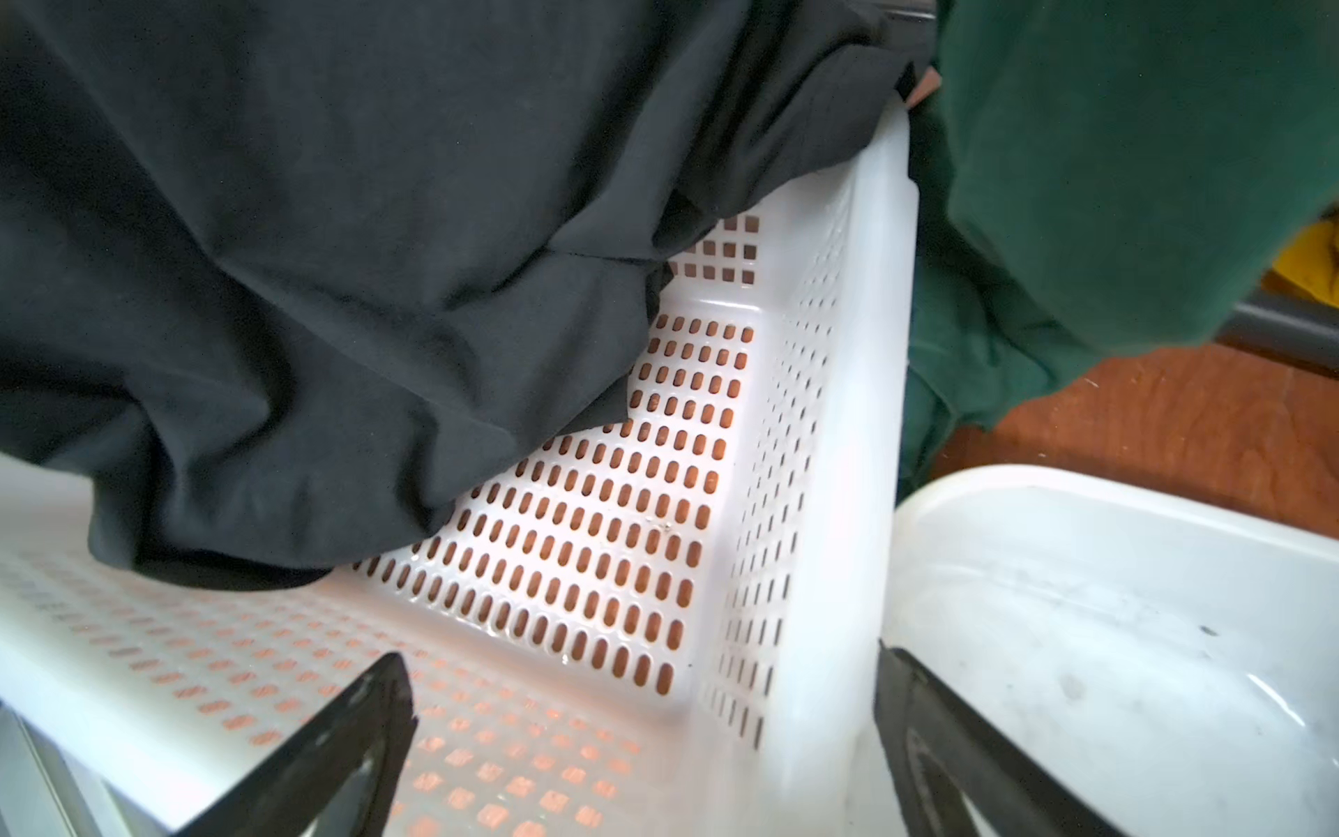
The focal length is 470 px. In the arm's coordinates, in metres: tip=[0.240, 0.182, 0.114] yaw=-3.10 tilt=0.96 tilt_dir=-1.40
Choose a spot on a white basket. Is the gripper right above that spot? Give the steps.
White basket: pixel (634, 614)
Where the gripper would land: (695, 679)
Error right in the image ≈ -0.026 m
Error up in the image ≈ 0.023 m
Image right, in the arm's axes = (cos(yaw), sin(yaw)) = (cos(-3.10), sin(-3.10)) = (-0.999, -0.042)
Image up, in the arm's axes = (-sin(yaw), cos(yaw)) = (0.042, -0.999)
Move = error right × image right + error up × image up = -0.026 × (-0.999, -0.042) + 0.023 × (0.042, -0.999) = (0.027, -0.022) m
Target = tip + move = (0.240, 0.182) + (0.027, -0.022) = (0.267, 0.160) m
Length of the move = √(0.027² + (-0.022)²) = 0.035 m
Lined up (within 0.02 m)? 0.035 ≥ 0.02, so no
